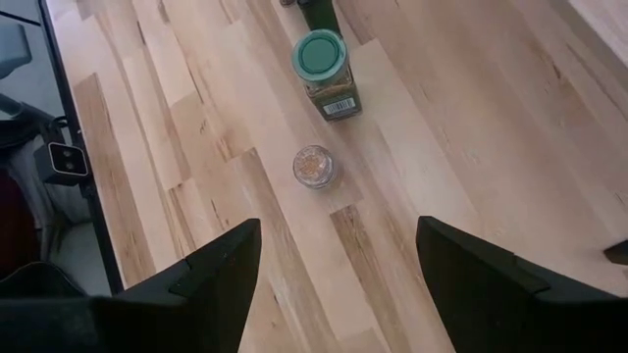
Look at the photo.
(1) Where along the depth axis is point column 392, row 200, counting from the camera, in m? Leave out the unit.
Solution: 0.329
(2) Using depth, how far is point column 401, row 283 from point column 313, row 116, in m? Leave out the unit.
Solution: 0.202
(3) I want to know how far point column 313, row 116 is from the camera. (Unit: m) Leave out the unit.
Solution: 0.364
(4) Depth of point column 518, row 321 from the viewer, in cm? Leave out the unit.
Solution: 6.2
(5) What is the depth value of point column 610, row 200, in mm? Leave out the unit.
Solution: 282
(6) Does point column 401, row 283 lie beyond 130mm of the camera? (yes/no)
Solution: yes
